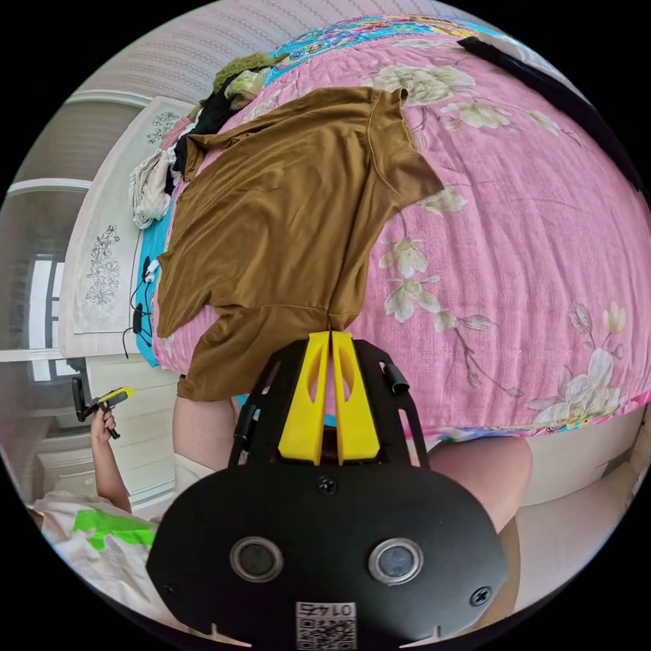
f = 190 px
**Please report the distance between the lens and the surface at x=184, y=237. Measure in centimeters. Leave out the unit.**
39.8

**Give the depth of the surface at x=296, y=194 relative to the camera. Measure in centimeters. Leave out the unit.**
22.6

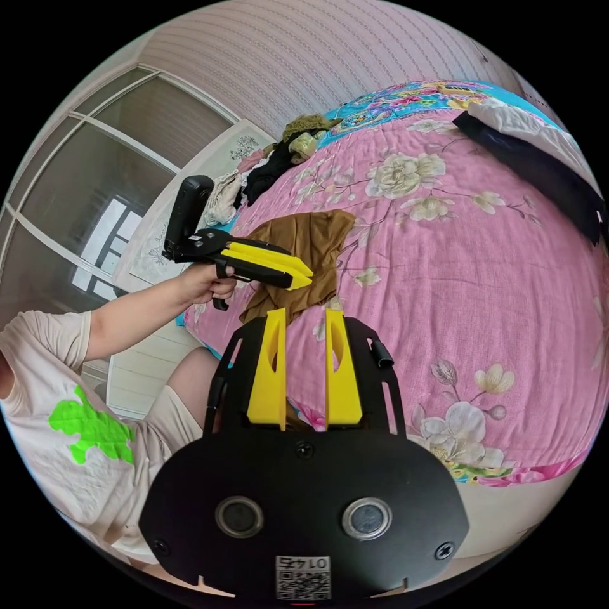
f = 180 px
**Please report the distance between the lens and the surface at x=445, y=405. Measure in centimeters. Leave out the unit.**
14.0

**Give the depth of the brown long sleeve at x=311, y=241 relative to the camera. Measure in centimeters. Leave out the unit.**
37.1

